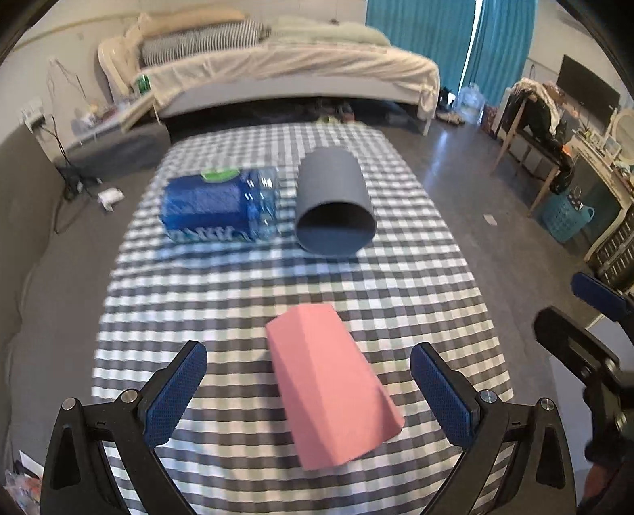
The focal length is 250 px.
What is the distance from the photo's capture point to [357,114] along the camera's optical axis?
66.19 inches

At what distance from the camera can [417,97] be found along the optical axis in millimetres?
1327

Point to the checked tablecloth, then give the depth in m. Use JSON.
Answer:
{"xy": [220, 287], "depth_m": 0.209}

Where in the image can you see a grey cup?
[335,207]

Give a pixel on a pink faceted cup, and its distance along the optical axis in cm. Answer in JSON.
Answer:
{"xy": [331, 384], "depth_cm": 11.8}

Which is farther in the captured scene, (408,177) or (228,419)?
(408,177)

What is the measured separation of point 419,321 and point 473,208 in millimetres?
1230

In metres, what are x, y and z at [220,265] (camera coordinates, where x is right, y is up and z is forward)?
(-0.091, -0.007, 0.223)

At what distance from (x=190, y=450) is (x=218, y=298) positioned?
132 mm

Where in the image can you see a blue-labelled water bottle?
(220, 209)

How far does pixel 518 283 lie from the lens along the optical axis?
84.9cm

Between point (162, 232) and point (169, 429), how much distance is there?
240 mm

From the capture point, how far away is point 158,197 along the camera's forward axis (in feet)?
0.919

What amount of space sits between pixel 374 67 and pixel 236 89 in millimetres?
835

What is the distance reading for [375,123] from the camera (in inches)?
63.37

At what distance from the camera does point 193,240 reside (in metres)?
0.225

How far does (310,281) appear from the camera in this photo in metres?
0.219

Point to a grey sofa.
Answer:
(31, 247)

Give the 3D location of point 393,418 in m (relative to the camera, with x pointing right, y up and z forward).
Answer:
(0.041, -0.083, 0.105)

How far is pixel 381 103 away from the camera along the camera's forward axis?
1.783m

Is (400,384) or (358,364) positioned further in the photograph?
(400,384)

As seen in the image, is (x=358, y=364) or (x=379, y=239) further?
(x=379, y=239)
